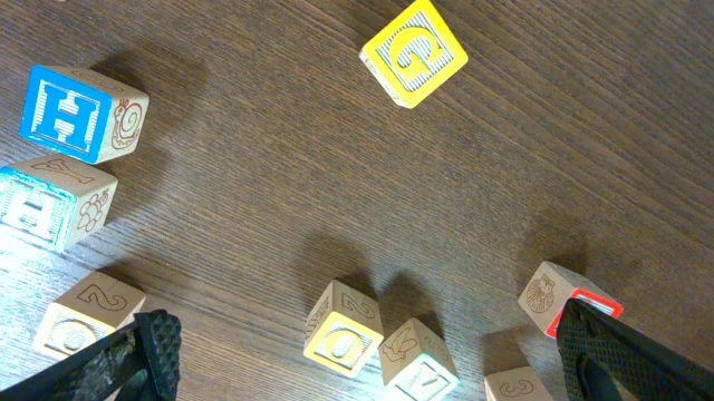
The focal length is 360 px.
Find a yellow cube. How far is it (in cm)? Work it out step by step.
Location: (413, 56)
Opposite edges: (380, 82), (447, 26)
Span in pixels = √((447 − 380)² + (82 − 26)²) = 87 px
Physical span ≈ 3.2 cm
Depth = focal length × physical span / span in pixels = 360 × 3.2 / 87 = 13.2 cm
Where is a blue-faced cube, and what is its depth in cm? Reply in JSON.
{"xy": [56, 191], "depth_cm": 14.9}
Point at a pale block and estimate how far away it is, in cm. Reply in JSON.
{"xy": [95, 307], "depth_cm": 17.3}
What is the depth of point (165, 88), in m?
0.168
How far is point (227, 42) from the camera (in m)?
0.163
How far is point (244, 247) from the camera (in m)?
0.193
